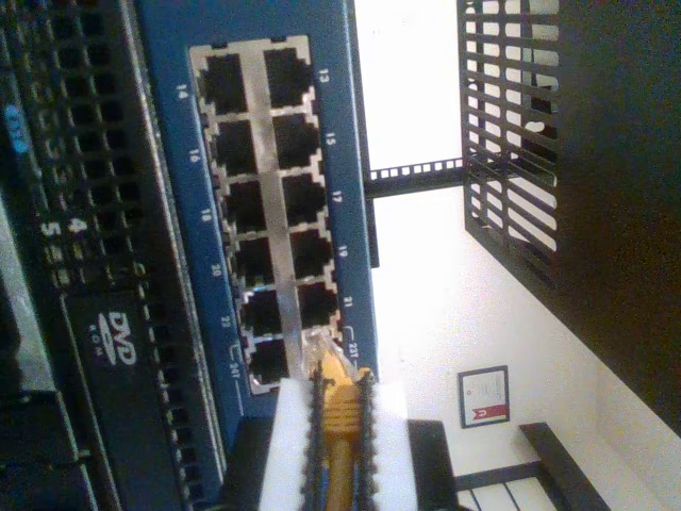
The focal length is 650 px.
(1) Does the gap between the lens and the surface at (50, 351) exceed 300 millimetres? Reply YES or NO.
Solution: NO
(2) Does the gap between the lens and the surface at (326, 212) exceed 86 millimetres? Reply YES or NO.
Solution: YES
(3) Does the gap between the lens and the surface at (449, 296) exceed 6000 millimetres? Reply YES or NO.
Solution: NO
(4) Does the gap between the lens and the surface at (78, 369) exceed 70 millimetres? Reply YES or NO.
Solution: YES
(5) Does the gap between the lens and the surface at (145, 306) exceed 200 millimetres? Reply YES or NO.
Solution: NO
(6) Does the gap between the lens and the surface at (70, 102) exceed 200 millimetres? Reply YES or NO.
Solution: NO
